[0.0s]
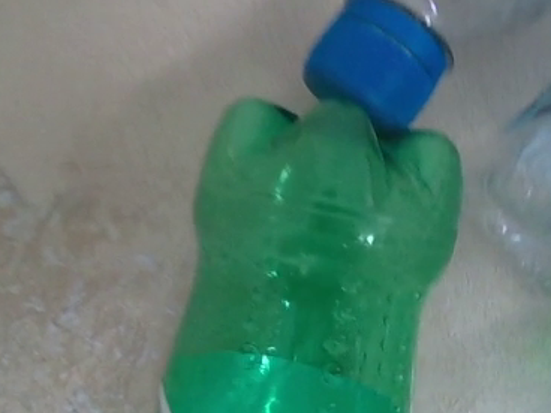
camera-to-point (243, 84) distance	0.178 metres
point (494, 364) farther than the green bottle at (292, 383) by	0.052 metres
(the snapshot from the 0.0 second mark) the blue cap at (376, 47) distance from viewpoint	0.132 metres
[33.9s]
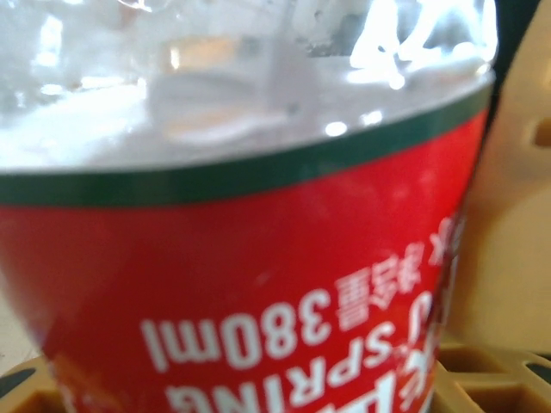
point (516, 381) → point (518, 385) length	0.001 metres
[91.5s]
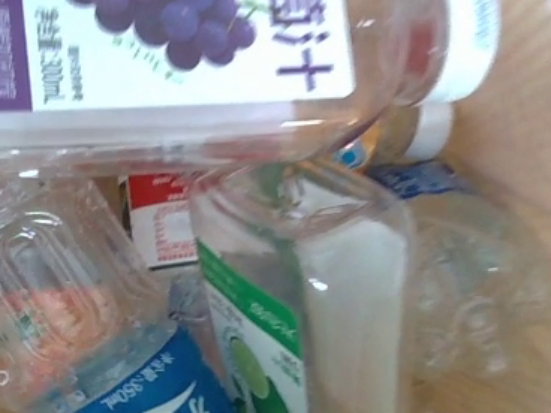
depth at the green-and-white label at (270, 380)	0.172 metres
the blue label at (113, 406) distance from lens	0.155 metres
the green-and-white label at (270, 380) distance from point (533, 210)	0.104 metres
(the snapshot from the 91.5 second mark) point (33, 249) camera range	0.168 metres
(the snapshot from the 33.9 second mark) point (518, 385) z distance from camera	0.056 metres
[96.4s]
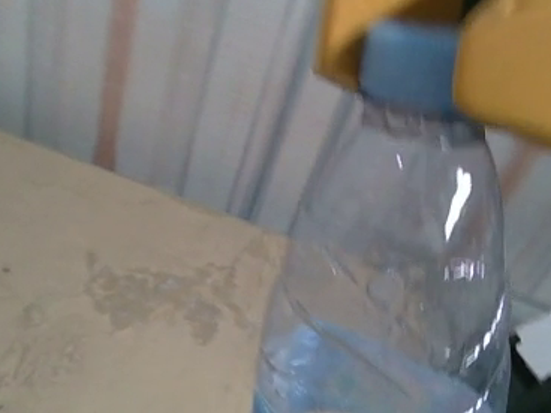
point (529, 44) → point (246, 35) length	0.639 metres
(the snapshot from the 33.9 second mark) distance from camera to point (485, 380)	0.058 metres
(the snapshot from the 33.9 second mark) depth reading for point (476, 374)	0.059 metres
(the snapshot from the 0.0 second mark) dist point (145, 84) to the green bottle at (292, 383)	0.107 metres
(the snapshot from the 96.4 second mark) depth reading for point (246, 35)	0.717 metres
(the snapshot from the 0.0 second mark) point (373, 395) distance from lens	0.121 metres
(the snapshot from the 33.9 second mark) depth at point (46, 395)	0.058 metres
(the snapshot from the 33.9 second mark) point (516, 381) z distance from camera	0.057 metres
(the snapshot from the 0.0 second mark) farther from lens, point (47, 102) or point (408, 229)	Point (47, 102)
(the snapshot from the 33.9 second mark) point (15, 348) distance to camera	0.399 metres
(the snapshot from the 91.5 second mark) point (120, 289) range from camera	0.178 metres
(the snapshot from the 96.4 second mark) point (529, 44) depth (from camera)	0.108 metres
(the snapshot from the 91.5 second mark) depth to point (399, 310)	0.161 metres
